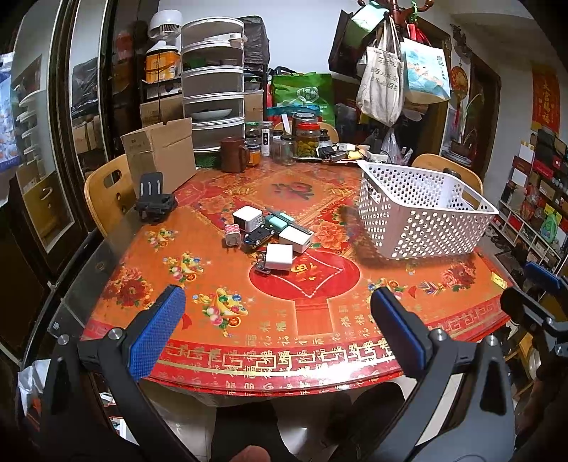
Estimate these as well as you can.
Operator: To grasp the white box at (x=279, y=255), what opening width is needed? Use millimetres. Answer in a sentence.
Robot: Edge to edge, the white box at (x=279, y=255) spans 44 millimeters.
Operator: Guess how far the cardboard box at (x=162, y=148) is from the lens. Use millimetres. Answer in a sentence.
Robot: The camera is separated from the cardboard box at (x=162, y=148) by 516 millimeters.
